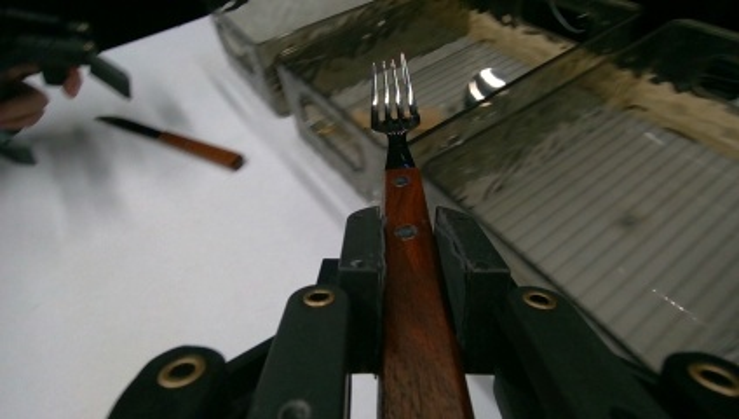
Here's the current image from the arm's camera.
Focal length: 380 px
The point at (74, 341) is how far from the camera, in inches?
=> 9.6 inches
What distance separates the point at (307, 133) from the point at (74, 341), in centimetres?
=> 22.0 centimetres
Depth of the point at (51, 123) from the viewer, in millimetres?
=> 410 millimetres
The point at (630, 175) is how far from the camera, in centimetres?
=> 28.6 centimetres
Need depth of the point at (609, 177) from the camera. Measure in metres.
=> 0.287 metres
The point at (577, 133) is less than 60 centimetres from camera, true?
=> yes
